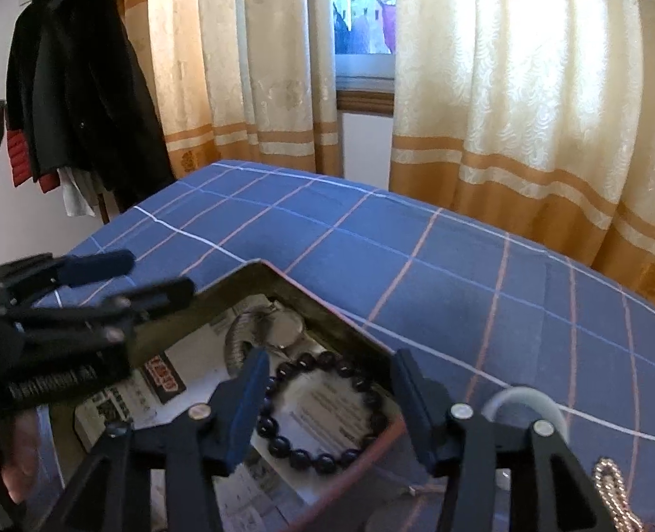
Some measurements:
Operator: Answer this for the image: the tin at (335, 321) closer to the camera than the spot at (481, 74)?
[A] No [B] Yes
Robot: B
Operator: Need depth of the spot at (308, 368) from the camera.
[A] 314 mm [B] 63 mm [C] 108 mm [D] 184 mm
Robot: D
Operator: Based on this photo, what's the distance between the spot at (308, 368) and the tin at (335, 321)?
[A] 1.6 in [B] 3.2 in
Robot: A
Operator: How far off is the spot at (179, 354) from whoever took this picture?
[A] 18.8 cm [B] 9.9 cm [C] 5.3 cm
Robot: A
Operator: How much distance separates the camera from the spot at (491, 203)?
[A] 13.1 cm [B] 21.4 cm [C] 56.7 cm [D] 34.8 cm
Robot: C
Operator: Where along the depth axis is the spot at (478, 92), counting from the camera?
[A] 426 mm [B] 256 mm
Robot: A
